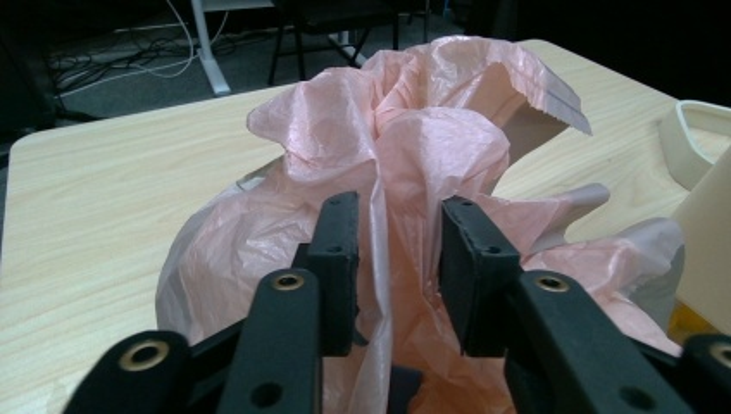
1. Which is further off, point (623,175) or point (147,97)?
Point (147,97).
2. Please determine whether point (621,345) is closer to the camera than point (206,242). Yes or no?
Yes.
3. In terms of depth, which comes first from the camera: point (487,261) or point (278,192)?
Point (487,261).
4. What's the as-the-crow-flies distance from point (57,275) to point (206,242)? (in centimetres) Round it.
Roughly 22 cm.
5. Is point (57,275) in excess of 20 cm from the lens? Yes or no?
Yes.
